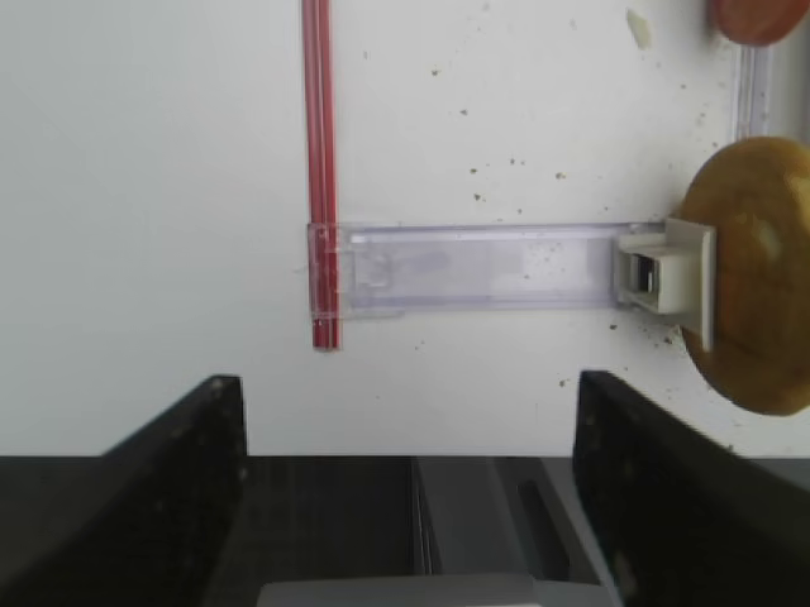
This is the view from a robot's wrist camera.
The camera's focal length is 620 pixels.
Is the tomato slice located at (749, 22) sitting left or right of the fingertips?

right

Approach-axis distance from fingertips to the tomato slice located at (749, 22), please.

11.5 centimetres

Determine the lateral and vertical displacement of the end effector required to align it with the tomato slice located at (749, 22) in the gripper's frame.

11.2 centimetres right and 7.3 centimetres up

